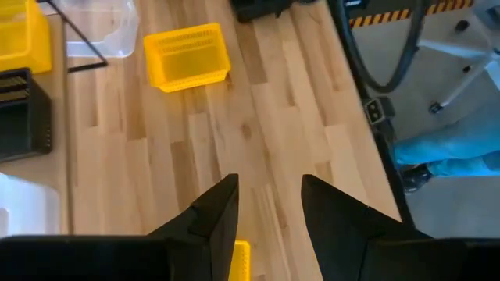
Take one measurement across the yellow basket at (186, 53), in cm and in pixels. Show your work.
Physical size: about 11.8 cm
Edge pixels: (181, 29), (192, 87)
Size in pixels = sqrt((192 - 181)^2 + (87 - 29)^2) = 59 px
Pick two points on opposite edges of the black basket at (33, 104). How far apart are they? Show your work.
Physical size: about 11.0 cm
Edge pixels: (25, 69), (25, 156)
Size in pixels = 156 - 69 = 87 px
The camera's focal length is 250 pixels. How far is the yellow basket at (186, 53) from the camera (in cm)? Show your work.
Distance from the camera = focal length * physical size / size in pixels = 250 * 11.8 / 59 = 50.0 cm
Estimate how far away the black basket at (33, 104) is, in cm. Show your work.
Distance from the camera = focal length * physical size / size in pixels = 250 * 11.0 / 87 = 31.6 cm
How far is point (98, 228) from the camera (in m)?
0.457
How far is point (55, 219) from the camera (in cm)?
31.9
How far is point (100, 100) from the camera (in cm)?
51.9
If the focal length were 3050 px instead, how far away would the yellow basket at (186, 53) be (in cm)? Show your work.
Distance from the camera = focal length * physical size / size in pixels = 3050 * 11.8 / 59 = 610.0 cm
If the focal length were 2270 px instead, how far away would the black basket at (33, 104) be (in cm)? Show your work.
Distance from the camera = focal length * physical size / size in pixels = 2270 * 11.0 / 87 = 287.0 cm
